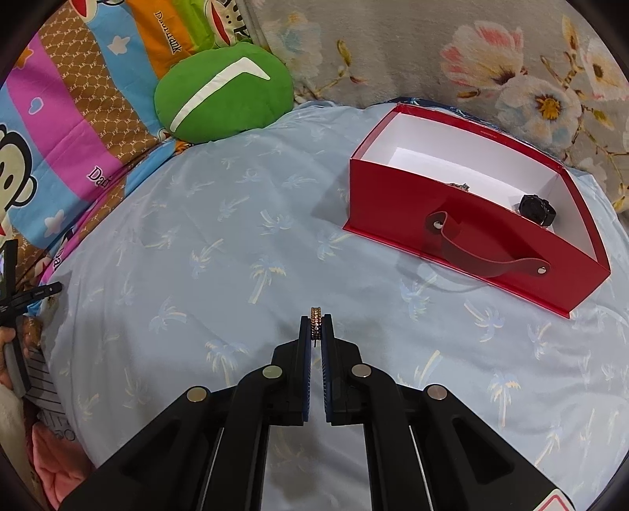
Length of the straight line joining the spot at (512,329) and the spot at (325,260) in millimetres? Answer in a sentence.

They're about 216 mm apart.

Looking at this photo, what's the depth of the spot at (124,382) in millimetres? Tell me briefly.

Roughly 172 mm.

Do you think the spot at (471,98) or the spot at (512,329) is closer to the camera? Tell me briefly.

The spot at (512,329), it seems.

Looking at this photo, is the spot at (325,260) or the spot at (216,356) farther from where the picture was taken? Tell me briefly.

Probably the spot at (325,260).

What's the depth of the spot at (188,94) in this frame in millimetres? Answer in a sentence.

The spot at (188,94) sits about 408 mm away.

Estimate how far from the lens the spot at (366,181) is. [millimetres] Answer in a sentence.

Its depth is about 219 mm.

